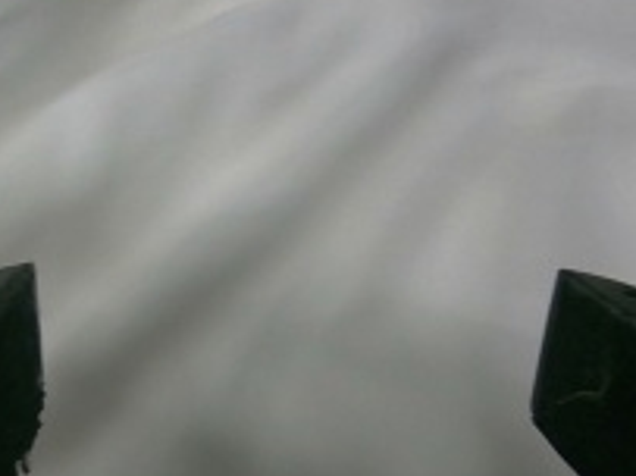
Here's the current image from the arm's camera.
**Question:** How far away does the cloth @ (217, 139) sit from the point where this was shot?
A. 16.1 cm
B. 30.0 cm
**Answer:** A

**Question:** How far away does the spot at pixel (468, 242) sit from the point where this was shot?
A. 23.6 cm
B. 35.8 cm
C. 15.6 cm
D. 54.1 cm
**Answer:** C

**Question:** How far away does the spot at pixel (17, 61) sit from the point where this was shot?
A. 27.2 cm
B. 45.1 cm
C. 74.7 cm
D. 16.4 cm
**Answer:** D

